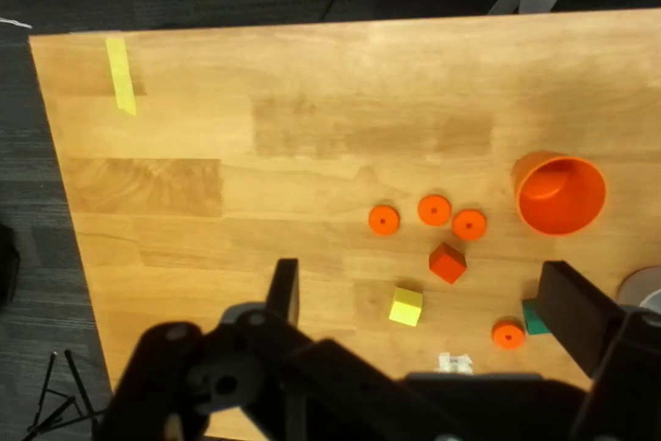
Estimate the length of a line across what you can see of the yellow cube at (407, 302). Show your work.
Actual span ≈ 4.0 cm
Endpoints: (402, 323), (410, 291)
Span in the image = √((410 - 402)² + (323 - 291)²) = 33 px
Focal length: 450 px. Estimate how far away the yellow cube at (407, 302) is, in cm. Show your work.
Distance from the camera = focal length × actual span / span in the image = 450 × 4.0 / 33 = 54.5 cm
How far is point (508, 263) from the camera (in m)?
0.53
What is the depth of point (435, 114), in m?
0.49
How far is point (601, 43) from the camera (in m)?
0.43
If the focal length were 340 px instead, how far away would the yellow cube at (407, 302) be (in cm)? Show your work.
Distance from the camera = focal length × actual span / span in the image = 340 × 4.0 / 33 = 41.2 cm
